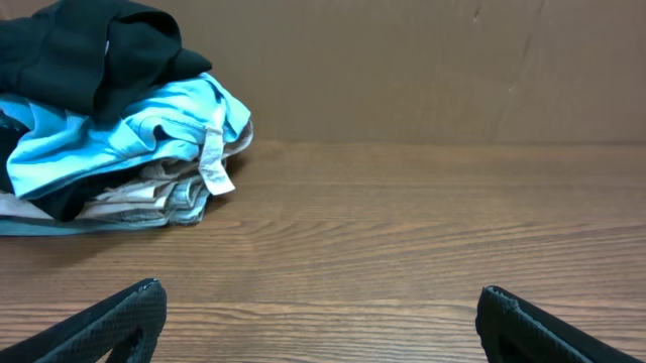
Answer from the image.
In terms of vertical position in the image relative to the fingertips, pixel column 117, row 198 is further up.
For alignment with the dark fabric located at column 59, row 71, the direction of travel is left.
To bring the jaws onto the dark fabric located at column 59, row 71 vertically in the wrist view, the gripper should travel 36 millimetres up.
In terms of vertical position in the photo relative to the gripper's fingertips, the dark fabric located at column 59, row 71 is further up.
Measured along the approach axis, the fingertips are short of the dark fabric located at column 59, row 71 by 217 millimetres.
